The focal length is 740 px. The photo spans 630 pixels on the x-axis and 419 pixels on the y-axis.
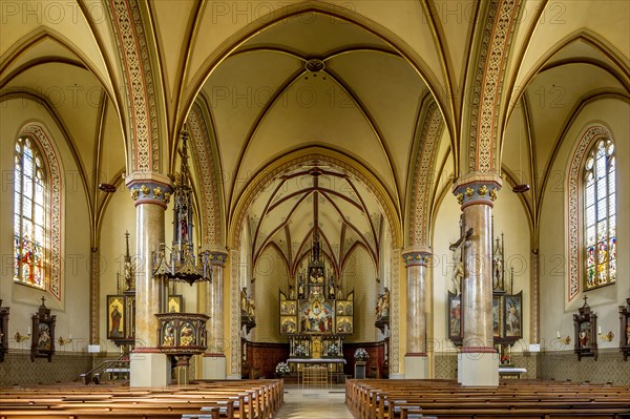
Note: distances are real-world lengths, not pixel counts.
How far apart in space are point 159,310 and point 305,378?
73.8 ft

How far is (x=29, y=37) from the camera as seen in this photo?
16953 mm

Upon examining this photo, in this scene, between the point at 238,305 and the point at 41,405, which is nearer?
the point at 41,405

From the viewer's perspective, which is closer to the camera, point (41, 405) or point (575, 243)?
point (41, 405)

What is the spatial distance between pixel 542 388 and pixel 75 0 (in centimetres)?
1229

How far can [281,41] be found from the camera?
69.7ft

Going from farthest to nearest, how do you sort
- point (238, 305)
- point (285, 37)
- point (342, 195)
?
point (342, 195), point (238, 305), point (285, 37)

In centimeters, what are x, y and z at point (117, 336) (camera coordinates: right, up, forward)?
(-659, -423, 2447)

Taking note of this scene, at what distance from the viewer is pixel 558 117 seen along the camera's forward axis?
2341 cm

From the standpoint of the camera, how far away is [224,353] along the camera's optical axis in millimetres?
25547

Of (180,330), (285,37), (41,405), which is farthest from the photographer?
(285,37)

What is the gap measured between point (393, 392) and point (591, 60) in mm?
12205

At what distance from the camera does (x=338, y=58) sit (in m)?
22.5

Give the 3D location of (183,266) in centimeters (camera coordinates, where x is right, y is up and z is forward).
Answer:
(-280, -121, 1562)

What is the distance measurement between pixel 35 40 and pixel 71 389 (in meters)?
8.66

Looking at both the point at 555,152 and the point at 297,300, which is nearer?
the point at 555,152

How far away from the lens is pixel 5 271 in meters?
19.3

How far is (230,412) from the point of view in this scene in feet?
26.7

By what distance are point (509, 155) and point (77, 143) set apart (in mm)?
14520

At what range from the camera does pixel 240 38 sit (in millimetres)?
17281

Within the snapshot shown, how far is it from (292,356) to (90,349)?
635 inches

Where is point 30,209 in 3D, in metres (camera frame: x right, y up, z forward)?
(-8.31, 0.00, 21.50)

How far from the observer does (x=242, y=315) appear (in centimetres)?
3209
